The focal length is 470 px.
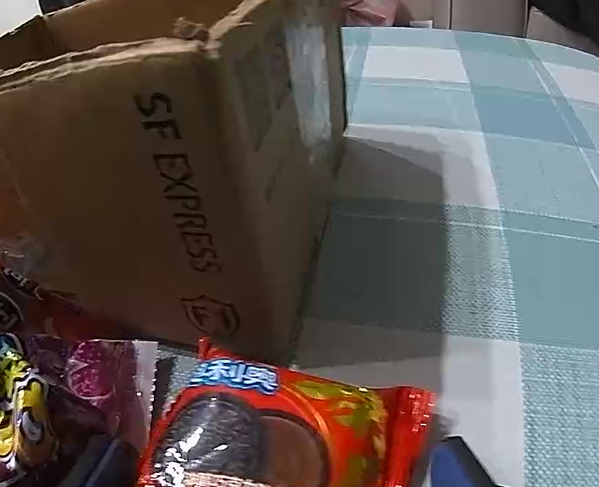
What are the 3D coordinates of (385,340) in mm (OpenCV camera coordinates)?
(29, 32, 153)

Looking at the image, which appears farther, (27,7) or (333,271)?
(27,7)

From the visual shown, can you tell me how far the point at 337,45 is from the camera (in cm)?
20.6

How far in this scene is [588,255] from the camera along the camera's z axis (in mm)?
173

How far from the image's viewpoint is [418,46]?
0.374 m

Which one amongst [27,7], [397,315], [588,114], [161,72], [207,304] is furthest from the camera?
[27,7]

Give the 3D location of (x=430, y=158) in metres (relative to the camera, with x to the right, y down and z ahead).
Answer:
(0.068, -0.046, 0.233)

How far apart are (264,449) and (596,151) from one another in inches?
10.02

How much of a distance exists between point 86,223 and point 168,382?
6.3cm

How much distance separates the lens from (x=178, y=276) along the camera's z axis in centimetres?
12.4

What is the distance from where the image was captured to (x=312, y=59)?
16.1 centimetres

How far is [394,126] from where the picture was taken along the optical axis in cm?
26.3

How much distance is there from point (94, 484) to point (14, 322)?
6.3 cm

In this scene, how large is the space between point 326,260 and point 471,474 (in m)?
0.109

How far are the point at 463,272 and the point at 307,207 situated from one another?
65 millimetres

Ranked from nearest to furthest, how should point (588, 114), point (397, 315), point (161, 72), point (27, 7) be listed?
point (161, 72), point (397, 315), point (588, 114), point (27, 7)

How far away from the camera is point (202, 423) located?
0.105 metres

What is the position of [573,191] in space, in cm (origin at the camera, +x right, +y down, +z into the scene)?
(13.8, -3.2, 20.6)

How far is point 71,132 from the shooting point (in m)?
0.094

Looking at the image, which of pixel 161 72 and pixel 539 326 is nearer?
pixel 161 72

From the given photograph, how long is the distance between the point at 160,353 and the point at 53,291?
0.146 ft

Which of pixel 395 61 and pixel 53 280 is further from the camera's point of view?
pixel 395 61

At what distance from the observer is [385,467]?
109mm
